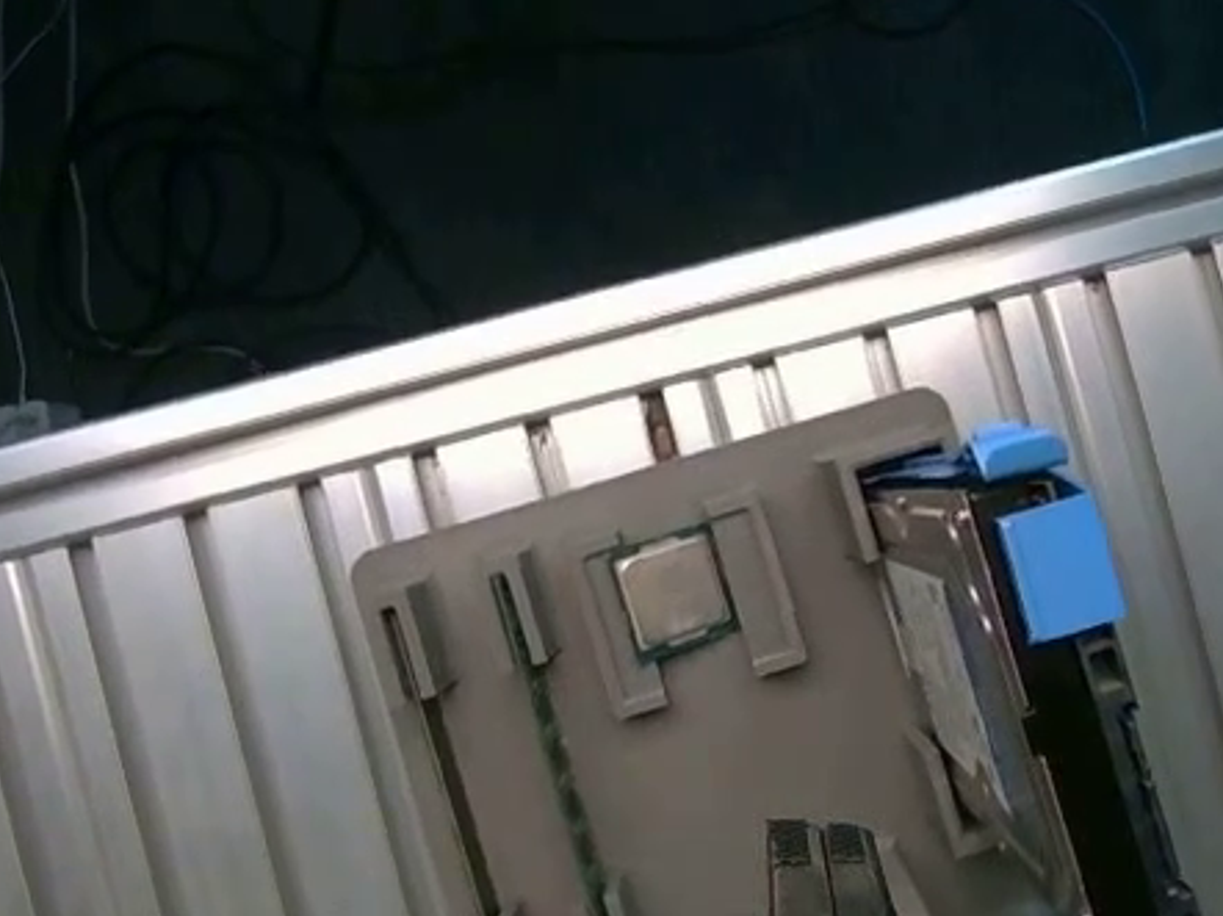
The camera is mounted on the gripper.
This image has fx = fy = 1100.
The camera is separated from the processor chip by 355 millimetres.
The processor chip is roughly 32 millimetres across.
